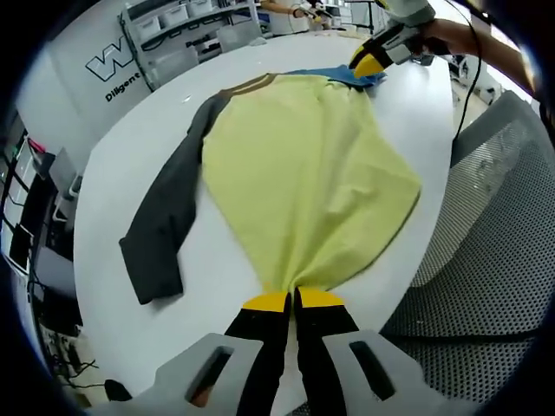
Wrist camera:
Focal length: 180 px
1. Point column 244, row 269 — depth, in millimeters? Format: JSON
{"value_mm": 146}
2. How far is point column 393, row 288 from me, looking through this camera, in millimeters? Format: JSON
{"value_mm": 116}
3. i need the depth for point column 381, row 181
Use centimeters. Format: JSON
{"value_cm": 16.2}
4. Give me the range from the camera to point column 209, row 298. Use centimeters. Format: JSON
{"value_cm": 13.5}
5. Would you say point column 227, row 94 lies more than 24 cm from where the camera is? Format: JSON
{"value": true}
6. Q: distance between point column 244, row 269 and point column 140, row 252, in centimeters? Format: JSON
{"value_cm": 12.6}
